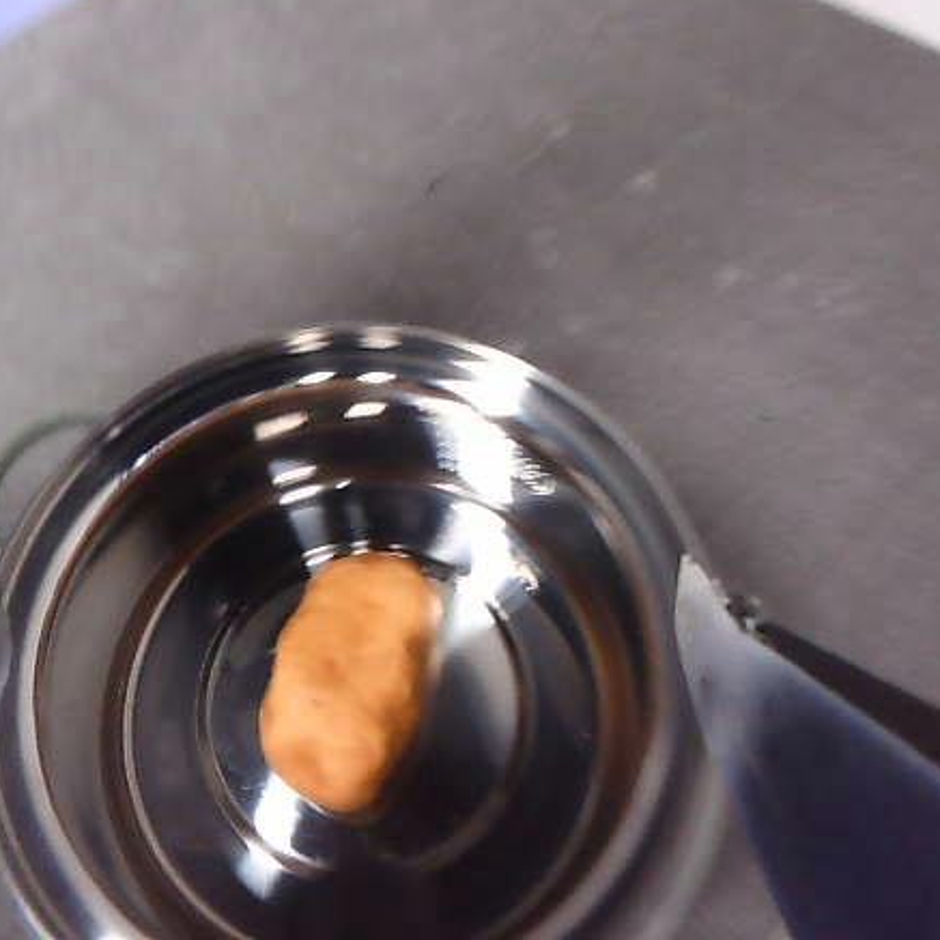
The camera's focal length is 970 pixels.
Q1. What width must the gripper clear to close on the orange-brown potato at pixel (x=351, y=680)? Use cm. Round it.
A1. Somewhere near 6 cm.

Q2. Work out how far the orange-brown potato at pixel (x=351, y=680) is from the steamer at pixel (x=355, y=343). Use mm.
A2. The distance is about 120 mm.

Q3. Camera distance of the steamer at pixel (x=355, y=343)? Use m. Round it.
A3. Somewhere near 0.36 m.

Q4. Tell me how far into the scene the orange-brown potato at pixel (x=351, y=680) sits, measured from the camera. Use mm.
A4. Somewhere near 333 mm.

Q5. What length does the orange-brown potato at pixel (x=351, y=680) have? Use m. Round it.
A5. Best guess, 0.09 m.

